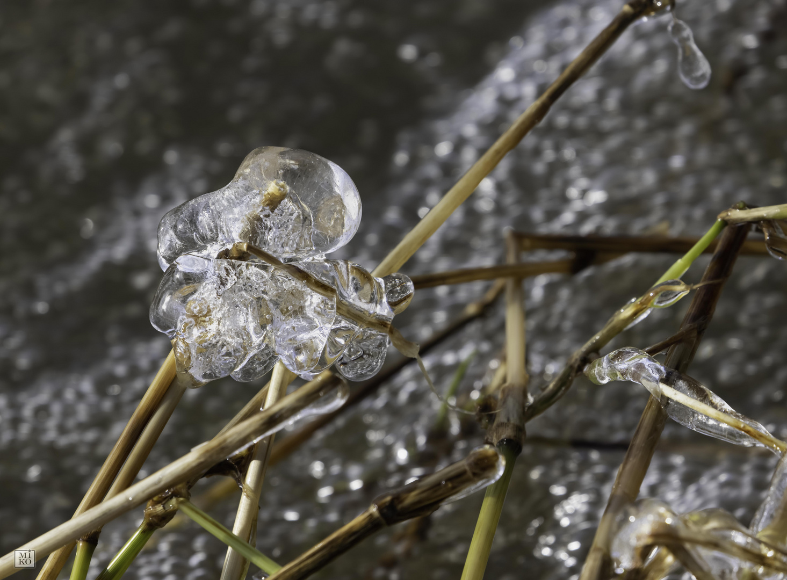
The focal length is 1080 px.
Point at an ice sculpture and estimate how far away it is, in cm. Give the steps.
Position in the image: (273, 275)
Edges: (160, 241), (401, 310)
Apparent span = sqrt((401 - 160)^2 + (310 - 241)^2) = 251 px
Physical span: about 5.9 cm
Distance = focal length * physical span / apparent span = 1080 * 5.9 / 251 = 25.4 cm
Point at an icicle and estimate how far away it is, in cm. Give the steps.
Position in the image: (682, 386)
Edges: (602, 356), (783, 449)
Apparent span = sqrt((783 - 602)^2 + (449 - 356)^2) = 203 px
Physical span: about 4.7 cm
Distance = focal length * physical span / apparent span = 1080 * 4.7 / 203 = 25.0 cm
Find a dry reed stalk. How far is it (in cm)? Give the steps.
Position in the image: (504, 422)
Edges: (481, 578), (514, 236)
Apparent span = sqrt((514 - 481)^2 + (578 - 236)^2) = 344 px
Physical span: about 8.5 cm
Distance = focal length * physical span / apparent span = 1080 * 8.5 / 344 = 26.7 cm
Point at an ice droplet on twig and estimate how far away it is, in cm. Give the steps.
Position in the image: (267, 210)
Edges: (159, 232), (357, 191)
Apparent span = sqrt((357 - 159)^2 + (232 - 191)^2) = 202 px
Physical span: about 4.8 cm
Distance = focal length * physical span / apparent span = 1080 * 4.8 / 202 = 25.7 cm
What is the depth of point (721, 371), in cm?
38.1
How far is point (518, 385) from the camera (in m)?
0.28
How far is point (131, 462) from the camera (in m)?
0.27
